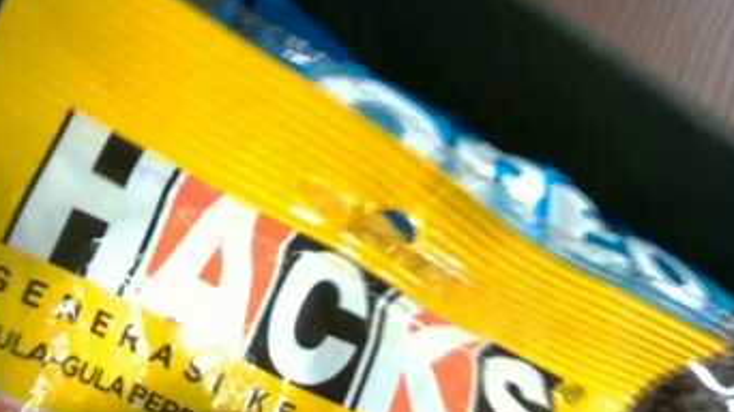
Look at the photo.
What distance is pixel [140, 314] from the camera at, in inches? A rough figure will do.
Around 4in.
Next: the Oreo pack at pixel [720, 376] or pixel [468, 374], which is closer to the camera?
Pixel [468, 374], I think.
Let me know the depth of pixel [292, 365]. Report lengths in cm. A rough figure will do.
Roughly 10cm.
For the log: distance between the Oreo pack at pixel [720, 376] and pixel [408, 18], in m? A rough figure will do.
It comes to 0.09m.
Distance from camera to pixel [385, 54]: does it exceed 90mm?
yes
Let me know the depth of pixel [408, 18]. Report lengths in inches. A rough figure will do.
About 6in from the camera.
